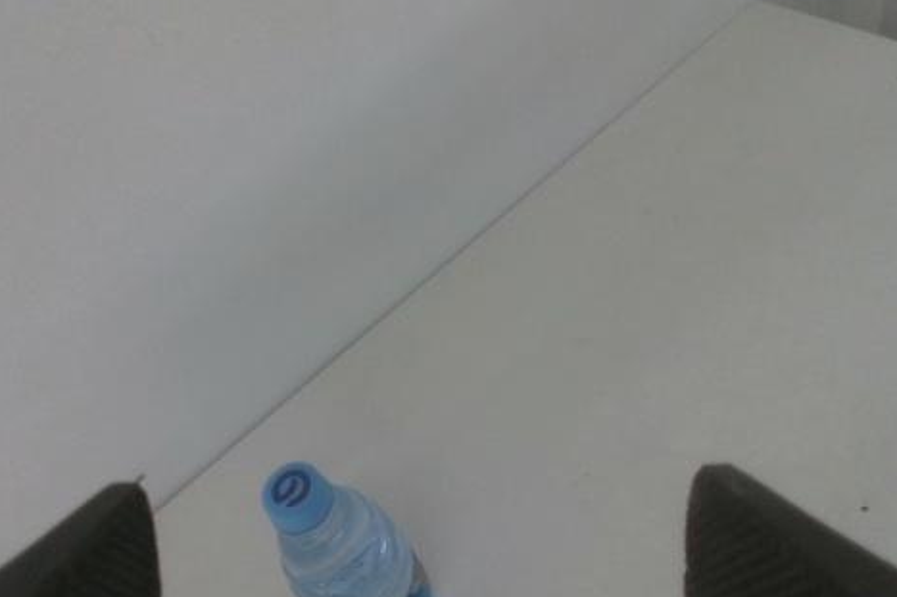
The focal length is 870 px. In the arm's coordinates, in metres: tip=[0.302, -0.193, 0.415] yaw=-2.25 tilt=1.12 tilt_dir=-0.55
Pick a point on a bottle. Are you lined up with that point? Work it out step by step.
Bottle: pixel (342, 569)
Spot straight below the gripper: below the picture
Error right in the picture ~ -0.113 m
Error up in the picture ~ 0.136 m
Picture right, in the arm's axes = (cos(yaw), sin(yaw)) = (cos(-2.25), sin(-2.25)) = (-0.628, -0.778)
Picture up, in the arm's axes = (-sin(yaw), cos(yaw)) = (0.778, -0.628)
Move = error right * picture right + error up * picture up = -0.113 * (-0.628, -0.778) + 0.136 * (0.778, -0.628) = (0.177, 0.003) m
Target = tip + move = (0.302, -0.193) + (0.177, 0.003) = (0.479, -0.190) m
Length of the move = sqrt(0.177**2 + 0.003**2) = 0.177 m
Lined up (within 0.02 m)? 0.177 >= 0.02, so no
